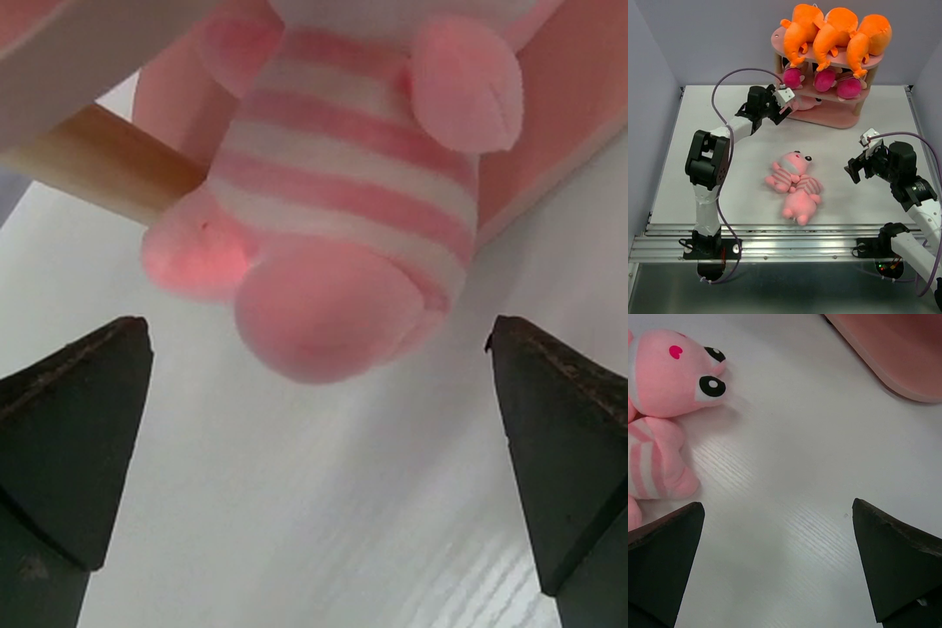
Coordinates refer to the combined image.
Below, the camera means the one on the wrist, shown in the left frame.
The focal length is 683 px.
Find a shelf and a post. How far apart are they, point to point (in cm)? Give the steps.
Shelf: pixel (28, 18), depth ≈ 8.0 cm
Post: pixel (98, 162), depth ≈ 20.8 cm
Offset across the image ≈ 3.8 cm
Depth offset = 20.8 − 8.0 = 12.8 cm
Straight-line distance = √(offset across the image² + depth offset²) = √(3.8² + 12.8²) = 13.4 cm
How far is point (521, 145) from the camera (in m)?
0.22
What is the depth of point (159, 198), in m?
0.24
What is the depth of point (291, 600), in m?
0.24
